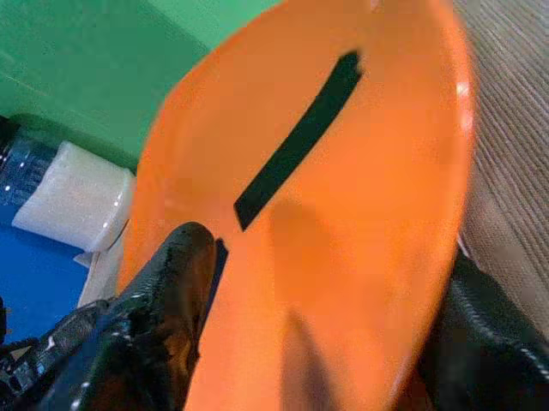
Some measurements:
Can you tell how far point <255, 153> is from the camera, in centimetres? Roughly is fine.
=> 17
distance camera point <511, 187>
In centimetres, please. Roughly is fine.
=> 10
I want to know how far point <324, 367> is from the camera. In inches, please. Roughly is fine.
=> 3
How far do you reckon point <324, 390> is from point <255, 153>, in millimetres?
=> 111
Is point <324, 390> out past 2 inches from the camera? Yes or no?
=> yes
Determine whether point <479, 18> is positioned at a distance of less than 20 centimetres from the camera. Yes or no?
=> yes
